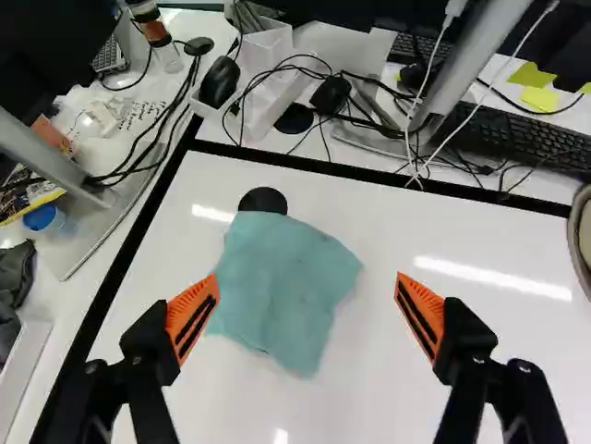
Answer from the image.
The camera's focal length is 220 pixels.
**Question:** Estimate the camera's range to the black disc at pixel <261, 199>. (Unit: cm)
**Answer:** Maybe 39.9 cm.

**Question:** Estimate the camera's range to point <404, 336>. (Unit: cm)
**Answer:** Maybe 32.2 cm.

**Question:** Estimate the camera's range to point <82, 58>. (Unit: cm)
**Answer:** Maybe 38.7 cm.

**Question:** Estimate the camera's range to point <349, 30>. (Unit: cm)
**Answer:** Maybe 42.4 cm.

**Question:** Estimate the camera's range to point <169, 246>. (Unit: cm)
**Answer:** Maybe 36.5 cm.

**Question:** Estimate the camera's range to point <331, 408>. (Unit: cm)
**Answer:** Maybe 28.9 cm.

